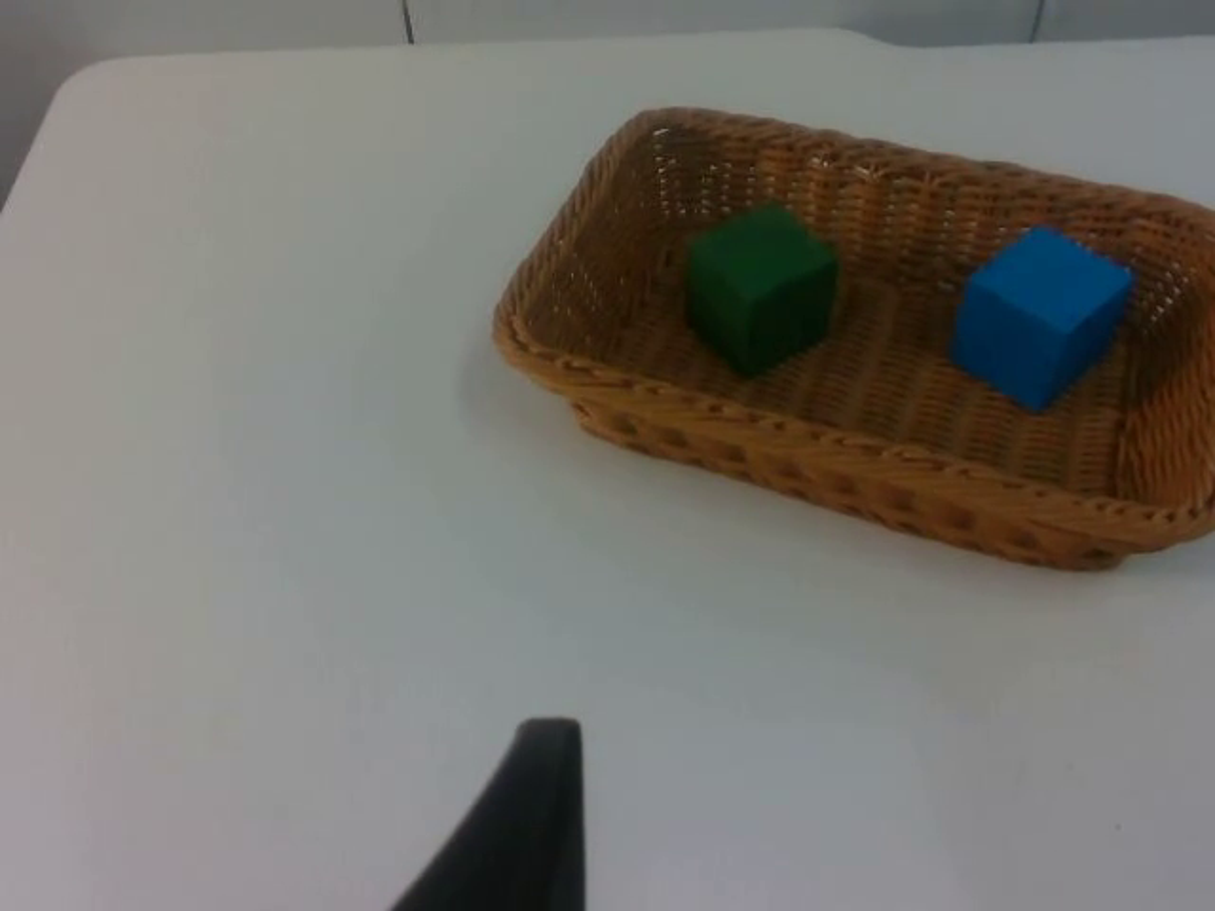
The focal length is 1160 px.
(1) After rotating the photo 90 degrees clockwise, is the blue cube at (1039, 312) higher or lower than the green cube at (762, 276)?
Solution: lower
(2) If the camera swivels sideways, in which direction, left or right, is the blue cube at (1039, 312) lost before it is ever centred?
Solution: left
